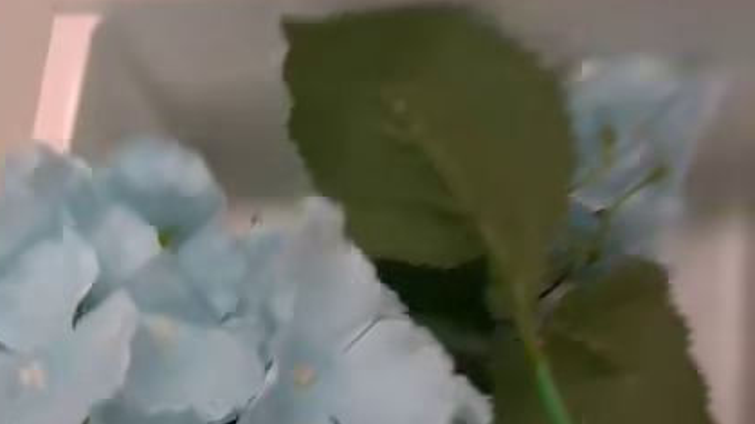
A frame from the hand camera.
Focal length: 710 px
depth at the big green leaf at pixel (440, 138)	21 centimeters.
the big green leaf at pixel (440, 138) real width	9 centimeters.
